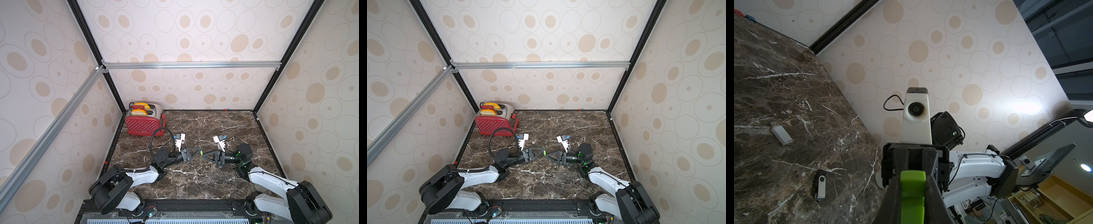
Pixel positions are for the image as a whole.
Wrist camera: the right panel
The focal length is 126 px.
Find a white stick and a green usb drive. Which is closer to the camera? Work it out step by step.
White stick: pixel (781, 135), depth ≈ 26.9 cm
Green usb drive: pixel (912, 192), depth ≈ 8.6 cm
Comparison: 8.6 < 26.9
Answer: green usb drive
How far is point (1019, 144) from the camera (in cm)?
66.3
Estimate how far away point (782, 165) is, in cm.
24.8
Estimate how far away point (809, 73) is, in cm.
48.5
